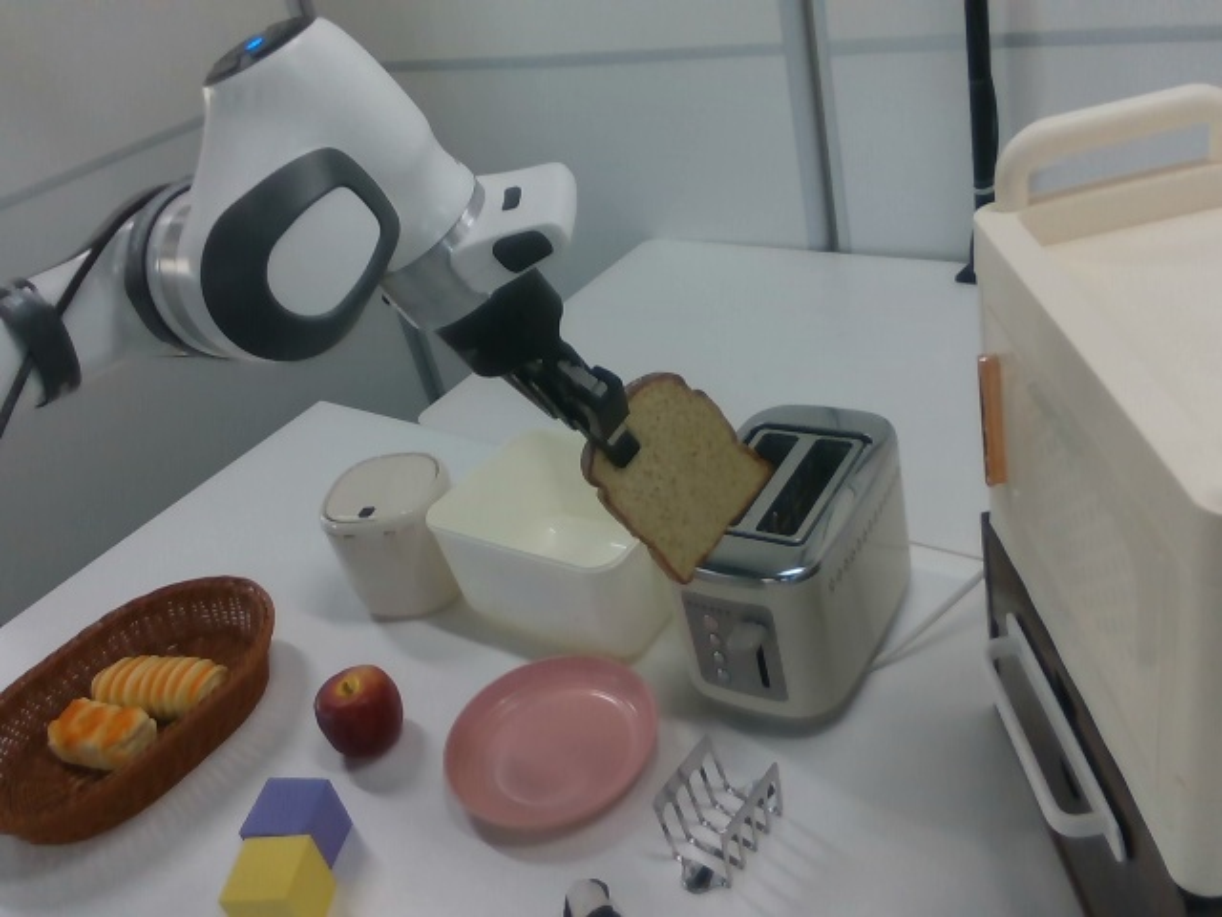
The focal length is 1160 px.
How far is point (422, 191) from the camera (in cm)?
63.8
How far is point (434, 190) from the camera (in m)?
0.64
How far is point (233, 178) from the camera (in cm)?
57.7
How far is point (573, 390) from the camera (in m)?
0.74
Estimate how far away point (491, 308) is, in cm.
69.2
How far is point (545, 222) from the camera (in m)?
0.64
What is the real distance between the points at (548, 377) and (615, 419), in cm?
5.9
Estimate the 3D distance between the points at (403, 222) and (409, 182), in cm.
2.2
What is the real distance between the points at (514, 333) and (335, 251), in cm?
14.2
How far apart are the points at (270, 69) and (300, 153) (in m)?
0.04
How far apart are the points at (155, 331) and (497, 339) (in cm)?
19.2
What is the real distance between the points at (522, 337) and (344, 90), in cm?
17.8
